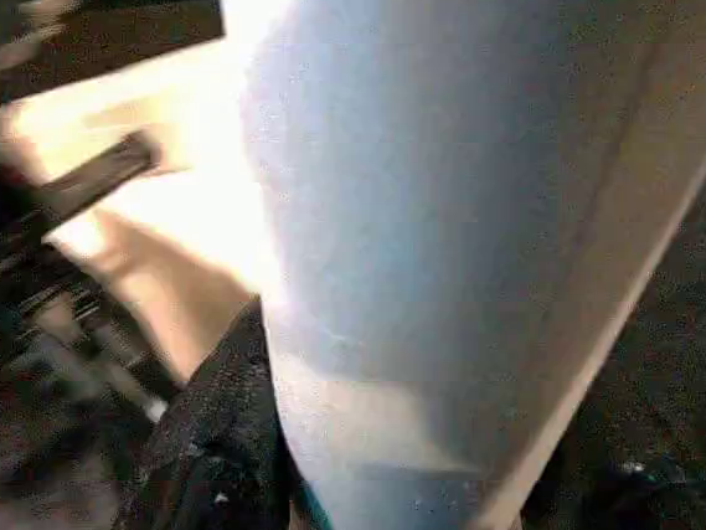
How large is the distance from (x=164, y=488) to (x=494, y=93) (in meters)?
0.060

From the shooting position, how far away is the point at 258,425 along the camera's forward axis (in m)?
0.073

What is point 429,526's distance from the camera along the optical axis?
2.85 inches

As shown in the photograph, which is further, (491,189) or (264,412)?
(264,412)

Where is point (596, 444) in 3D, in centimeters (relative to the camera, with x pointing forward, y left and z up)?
(7.1, -3.5, -2.6)

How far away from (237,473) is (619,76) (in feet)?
0.209

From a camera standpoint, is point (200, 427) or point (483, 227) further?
point (200, 427)

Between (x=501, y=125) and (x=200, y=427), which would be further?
(x=200, y=427)

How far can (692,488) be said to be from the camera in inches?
2.47

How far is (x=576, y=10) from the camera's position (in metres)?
0.033

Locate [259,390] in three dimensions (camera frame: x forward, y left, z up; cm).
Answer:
(7.7, 1.5, -2.0)

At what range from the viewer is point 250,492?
0.223 ft

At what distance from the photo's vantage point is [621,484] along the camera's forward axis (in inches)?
2.62

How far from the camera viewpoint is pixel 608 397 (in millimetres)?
75

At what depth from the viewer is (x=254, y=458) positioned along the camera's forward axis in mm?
70

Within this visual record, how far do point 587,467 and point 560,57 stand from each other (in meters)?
0.060
